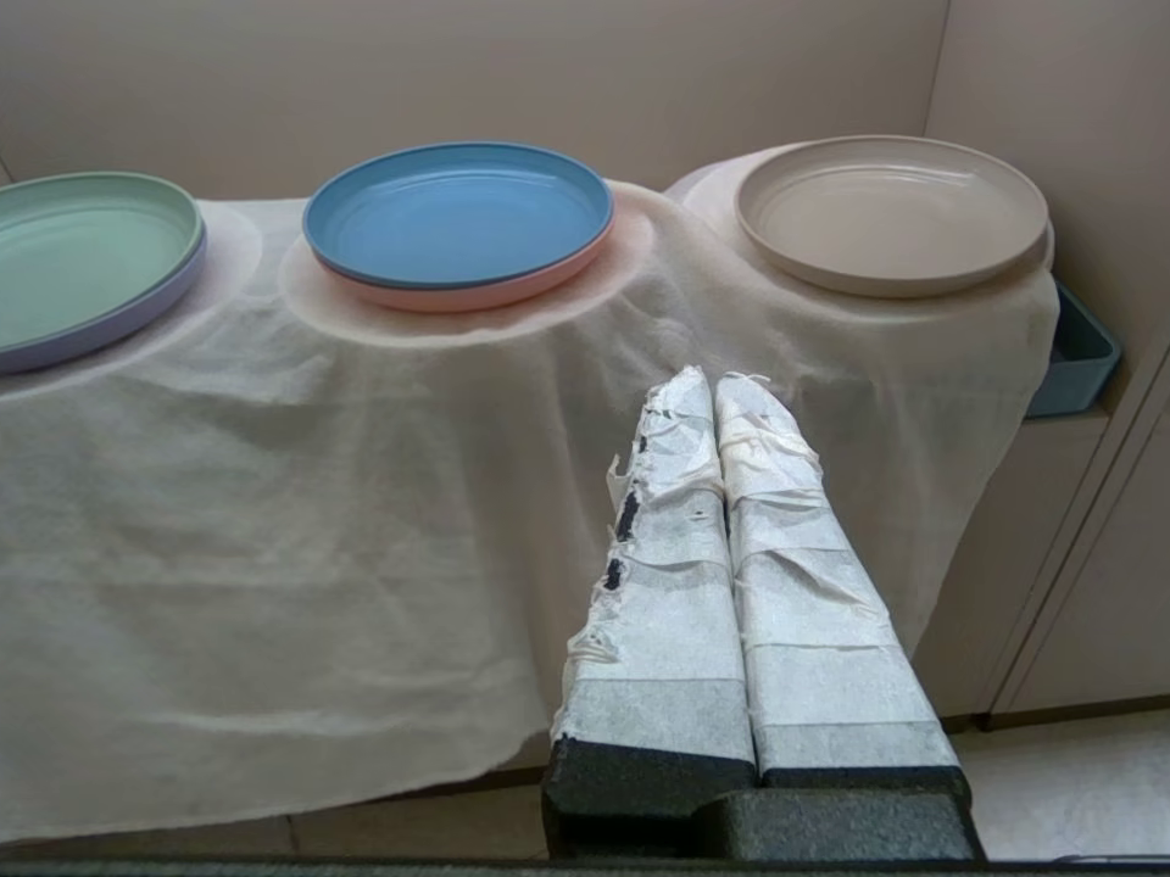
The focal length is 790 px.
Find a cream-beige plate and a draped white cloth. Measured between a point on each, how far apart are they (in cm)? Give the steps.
Cream-beige plate: pixel (890, 211), depth ≈ 55.5 cm
Draped white cloth: pixel (230, 510), depth ≈ 43.5 cm
Gap in the image plane ≈ 45.1 cm
Depth gap = 55.5 − 43.5 = 12.0 cm
Total distance = √(gap in the image plane² + depth gap²) = √(45.1² + 12.0²) = 46.7 cm
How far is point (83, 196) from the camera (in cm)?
54.6
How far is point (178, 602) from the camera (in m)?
0.437
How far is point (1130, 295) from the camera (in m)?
0.478
